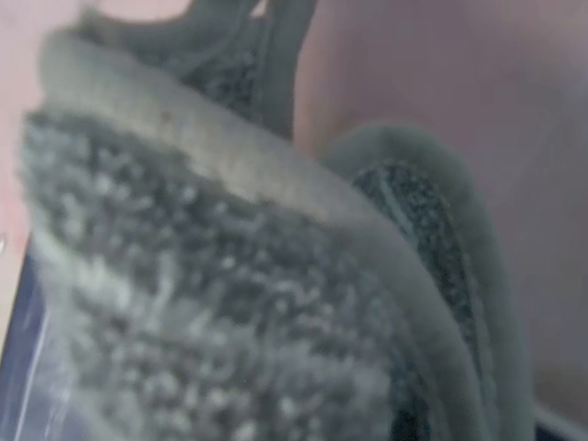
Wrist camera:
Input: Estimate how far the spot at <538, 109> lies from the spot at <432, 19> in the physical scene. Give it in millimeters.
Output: Straight line: 26 millimeters.
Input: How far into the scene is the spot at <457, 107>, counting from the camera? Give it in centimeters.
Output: Roughly 8.8 centimeters from the viewpoint.
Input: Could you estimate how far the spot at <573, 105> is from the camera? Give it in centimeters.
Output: Its depth is about 8.3 centimeters.
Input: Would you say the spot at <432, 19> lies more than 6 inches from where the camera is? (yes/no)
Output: no
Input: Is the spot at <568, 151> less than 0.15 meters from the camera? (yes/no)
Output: yes
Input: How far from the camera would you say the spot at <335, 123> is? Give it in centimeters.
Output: It's roughly 9.4 centimeters from the lens.
